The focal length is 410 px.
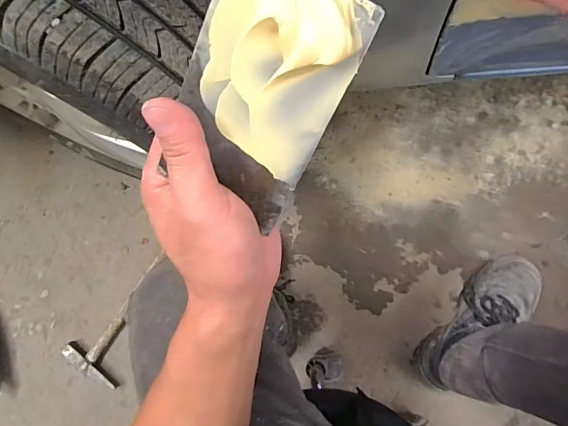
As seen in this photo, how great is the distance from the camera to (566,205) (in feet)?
2.679

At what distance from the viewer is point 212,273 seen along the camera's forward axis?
7.83 inches

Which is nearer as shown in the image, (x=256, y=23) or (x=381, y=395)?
(x=256, y=23)

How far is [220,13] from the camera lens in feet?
0.562

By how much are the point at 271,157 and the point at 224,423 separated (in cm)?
17.6

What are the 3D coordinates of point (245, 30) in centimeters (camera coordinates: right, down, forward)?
(-1.8, -7.9, 17.5)

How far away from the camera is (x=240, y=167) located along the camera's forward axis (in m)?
0.210

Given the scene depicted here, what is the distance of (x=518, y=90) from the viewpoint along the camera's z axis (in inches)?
33.24

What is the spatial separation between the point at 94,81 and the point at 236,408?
25.8 centimetres

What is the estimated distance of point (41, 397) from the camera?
741mm

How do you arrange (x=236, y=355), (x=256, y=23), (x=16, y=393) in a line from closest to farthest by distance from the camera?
1. (x=256, y=23)
2. (x=236, y=355)
3. (x=16, y=393)

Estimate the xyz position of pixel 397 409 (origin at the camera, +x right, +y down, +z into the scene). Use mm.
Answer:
(194, 345, 760)

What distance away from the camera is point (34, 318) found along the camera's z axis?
76.5 centimetres

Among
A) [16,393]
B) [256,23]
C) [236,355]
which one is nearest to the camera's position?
[256,23]

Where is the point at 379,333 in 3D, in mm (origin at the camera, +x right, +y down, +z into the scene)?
(168, 220, 786)

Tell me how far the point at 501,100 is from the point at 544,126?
9.0cm

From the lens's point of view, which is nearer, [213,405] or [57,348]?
[213,405]

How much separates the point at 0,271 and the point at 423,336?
835 mm

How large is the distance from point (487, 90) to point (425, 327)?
1.529ft

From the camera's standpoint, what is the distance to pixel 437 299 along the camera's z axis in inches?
31.06

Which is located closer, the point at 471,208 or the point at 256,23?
the point at 256,23

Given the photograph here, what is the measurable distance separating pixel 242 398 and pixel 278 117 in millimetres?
190

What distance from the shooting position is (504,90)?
2.771ft
